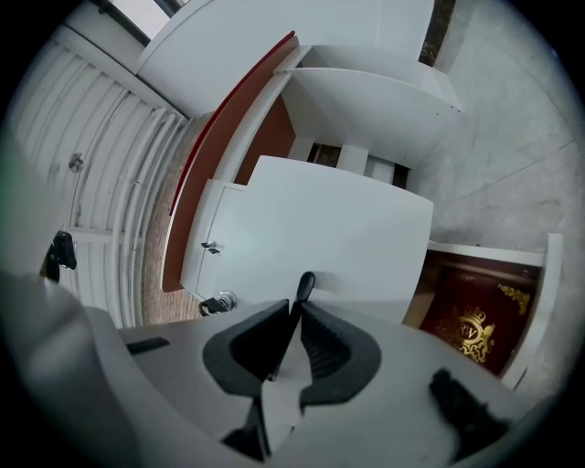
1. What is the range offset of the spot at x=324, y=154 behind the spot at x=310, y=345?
77.2 centimetres
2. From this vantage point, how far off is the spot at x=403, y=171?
68.4 centimetres
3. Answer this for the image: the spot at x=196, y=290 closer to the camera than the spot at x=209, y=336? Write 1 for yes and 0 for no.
0
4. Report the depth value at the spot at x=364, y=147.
63.6 centimetres
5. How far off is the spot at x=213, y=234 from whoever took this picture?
31.7 centimetres
